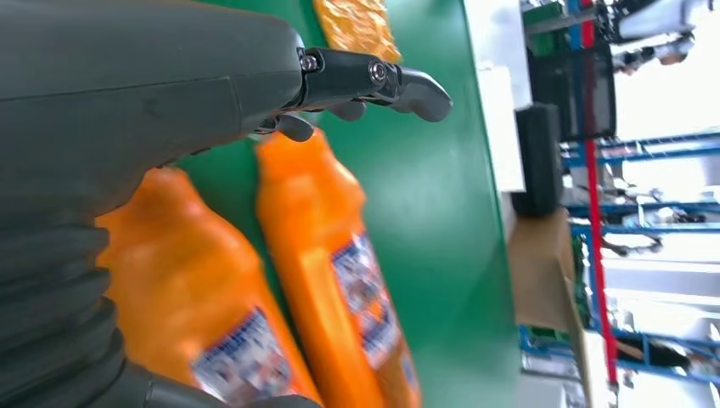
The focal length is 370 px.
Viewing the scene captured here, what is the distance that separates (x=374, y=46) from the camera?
398 mm
